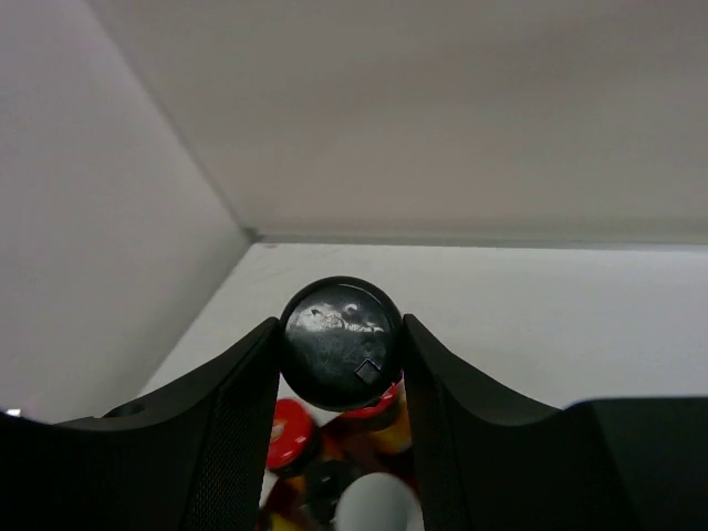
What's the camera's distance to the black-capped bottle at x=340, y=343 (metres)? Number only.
0.136

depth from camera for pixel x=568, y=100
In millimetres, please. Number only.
483

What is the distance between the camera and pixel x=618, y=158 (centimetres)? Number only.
50.8

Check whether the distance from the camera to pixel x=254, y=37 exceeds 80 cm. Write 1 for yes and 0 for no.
0

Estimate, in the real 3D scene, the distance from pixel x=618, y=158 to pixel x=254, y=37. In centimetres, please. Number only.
49.6

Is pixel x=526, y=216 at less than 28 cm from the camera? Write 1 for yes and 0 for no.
0

